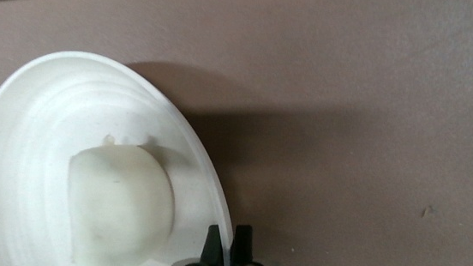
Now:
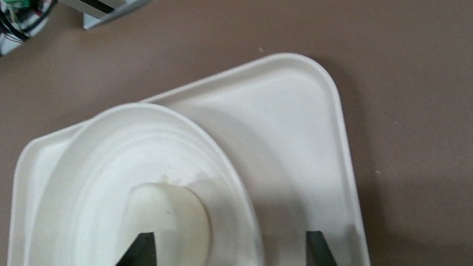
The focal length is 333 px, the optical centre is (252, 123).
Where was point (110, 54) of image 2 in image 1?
out of view
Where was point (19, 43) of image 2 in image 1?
out of view
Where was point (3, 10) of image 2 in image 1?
out of view
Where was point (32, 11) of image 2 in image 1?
out of view
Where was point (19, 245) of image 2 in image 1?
out of view
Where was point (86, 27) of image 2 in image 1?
out of view
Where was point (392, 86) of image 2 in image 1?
out of view
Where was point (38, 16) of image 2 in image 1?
out of view
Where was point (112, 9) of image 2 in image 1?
out of view
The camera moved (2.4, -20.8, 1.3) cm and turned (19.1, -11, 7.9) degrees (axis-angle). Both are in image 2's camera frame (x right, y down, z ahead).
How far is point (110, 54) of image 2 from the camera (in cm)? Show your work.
Match in image 1: out of view, so can't triangulate
Estimated depth ≈ 27.9 cm
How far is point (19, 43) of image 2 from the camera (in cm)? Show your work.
Match in image 1: out of view, so can't triangulate
Estimated depth ≈ 37.9 cm
